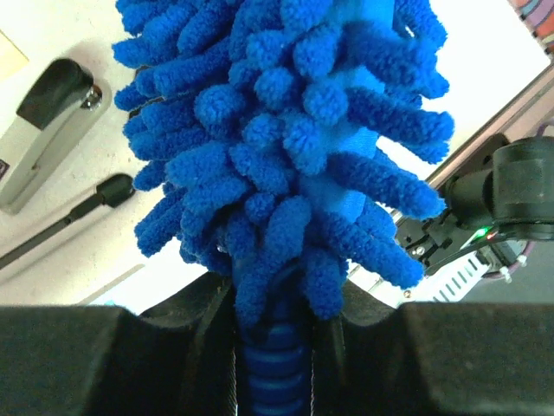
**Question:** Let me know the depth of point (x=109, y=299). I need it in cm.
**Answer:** 32.0 centimetres

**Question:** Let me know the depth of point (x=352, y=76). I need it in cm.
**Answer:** 7.7 centimetres

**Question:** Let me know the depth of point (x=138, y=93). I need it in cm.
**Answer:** 9.9 centimetres

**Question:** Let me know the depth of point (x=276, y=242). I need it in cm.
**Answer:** 7.8 centimetres

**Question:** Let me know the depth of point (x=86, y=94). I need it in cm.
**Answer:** 30.9 centimetres

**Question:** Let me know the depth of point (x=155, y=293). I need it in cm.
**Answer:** 33.2 centimetres

